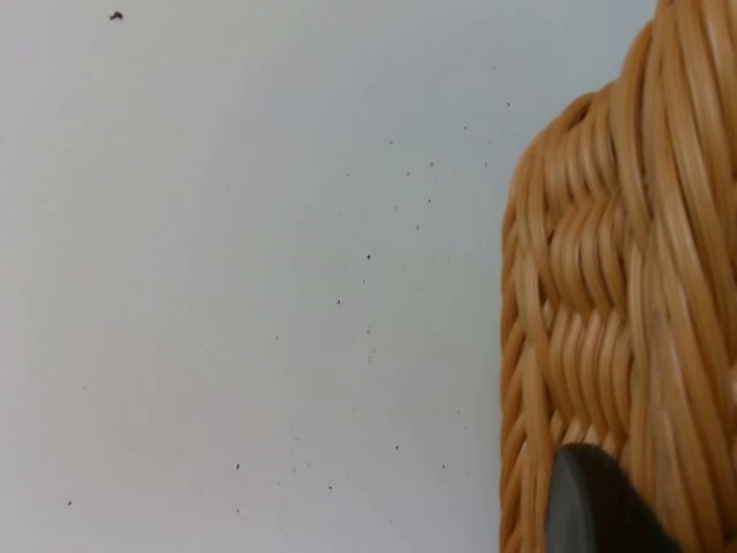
<question>depth from camera for pixel (323, 224)</question>
<answer>~263 mm</answer>
<question>what is distance of pixel (380, 267) to the camera</question>
<answer>~272 mm</answer>
<question>What is the true 3D distance from pixel (91, 466) to pixel (290, 396)?</question>
<answer>~67 mm</answer>
<question>the camera and pixel (472, 189) less than 100 mm apart? Reply YES or NO.</question>
<answer>NO</answer>
<question>How far from the camera would you say pixel (290, 396) is?</question>
<answer>~251 mm</answer>
<question>Guess how far pixel (153, 495) is from the lens.</question>
<answer>~228 mm</answer>
